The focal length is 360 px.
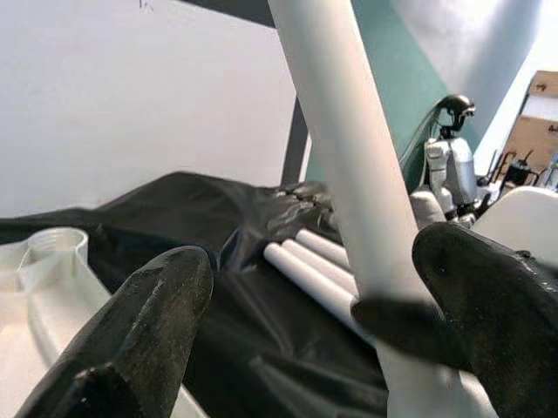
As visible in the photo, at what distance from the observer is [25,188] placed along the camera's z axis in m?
0.498

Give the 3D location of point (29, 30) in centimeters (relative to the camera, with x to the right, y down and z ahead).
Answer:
(-32.0, -22.1, 43.4)

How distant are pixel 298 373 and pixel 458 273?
25.4 centimetres

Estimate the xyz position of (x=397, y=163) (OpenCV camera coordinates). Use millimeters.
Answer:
(52, -21, 166)

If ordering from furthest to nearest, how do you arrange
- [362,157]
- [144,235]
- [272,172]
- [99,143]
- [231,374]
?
[272,172] → [99,143] → [144,235] → [231,374] → [362,157]

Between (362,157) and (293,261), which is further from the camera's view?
(293,261)

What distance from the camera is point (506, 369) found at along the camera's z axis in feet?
0.226

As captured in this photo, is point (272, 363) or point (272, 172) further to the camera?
point (272, 172)

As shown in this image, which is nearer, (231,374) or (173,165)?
(231,374)

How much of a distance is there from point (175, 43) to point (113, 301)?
586 mm

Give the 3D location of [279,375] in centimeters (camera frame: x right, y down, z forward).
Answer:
(-0.6, 14.0, 29.4)

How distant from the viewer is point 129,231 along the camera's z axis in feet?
1.374

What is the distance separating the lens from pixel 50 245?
342 mm

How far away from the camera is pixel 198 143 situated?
0.664 meters

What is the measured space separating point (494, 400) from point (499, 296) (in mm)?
21

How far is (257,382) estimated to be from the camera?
283 mm

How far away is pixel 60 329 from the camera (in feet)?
0.881

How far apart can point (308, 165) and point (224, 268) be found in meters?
0.571

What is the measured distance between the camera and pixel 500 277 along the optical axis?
0.072 meters

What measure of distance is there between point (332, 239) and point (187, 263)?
0.474 meters

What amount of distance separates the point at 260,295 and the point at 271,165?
1.599ft

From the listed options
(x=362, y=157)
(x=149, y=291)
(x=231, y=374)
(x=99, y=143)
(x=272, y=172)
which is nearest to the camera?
(x=149, y=291)

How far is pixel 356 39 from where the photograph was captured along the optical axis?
0.532 ft
